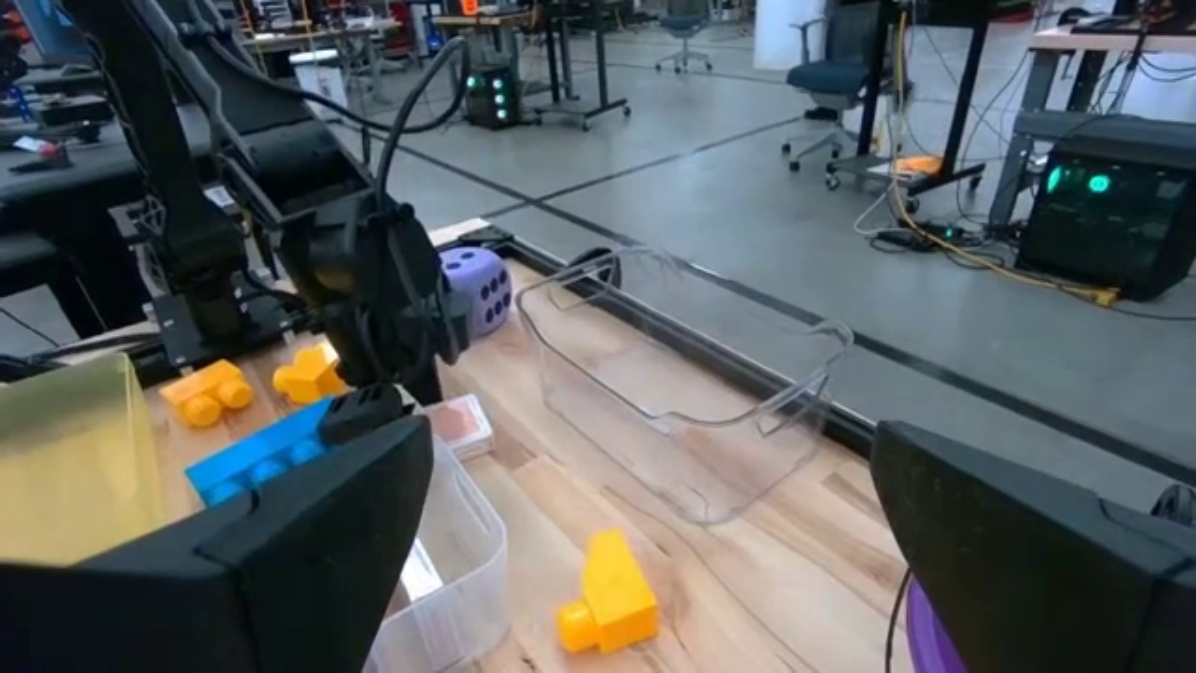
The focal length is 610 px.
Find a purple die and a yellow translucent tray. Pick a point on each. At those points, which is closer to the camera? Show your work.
Purple die: at (475, 270), depth ≈ 66.8 cm
Yellow translucent tray: at (81, 486), depth ≈ 52.1 cm
Compare the depths: 52.1 < 66.8
Closer to the camera: yellow translucent tray
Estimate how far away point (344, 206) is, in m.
0.386
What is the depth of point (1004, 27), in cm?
289.0
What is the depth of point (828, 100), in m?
3.522
